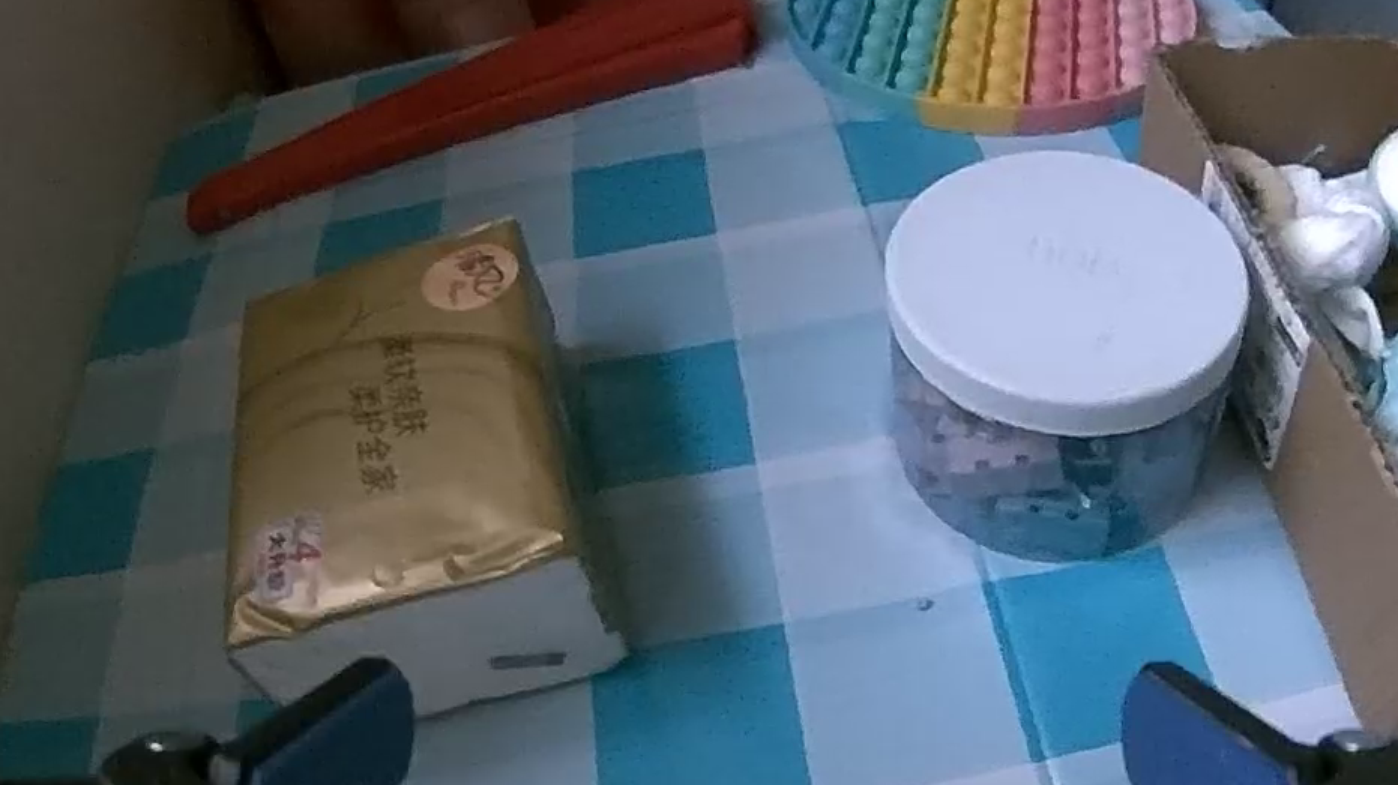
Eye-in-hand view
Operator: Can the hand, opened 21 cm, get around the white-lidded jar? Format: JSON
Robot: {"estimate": true}
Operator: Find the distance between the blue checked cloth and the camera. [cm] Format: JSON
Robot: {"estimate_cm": 27.1}
